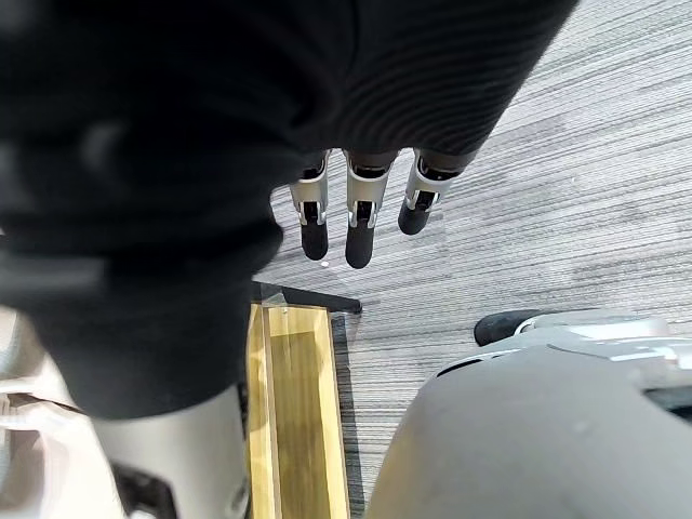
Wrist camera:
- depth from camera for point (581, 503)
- 61 millimeters
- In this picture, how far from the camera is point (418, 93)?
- 61 millimeters
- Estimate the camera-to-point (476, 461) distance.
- 78 millimeters
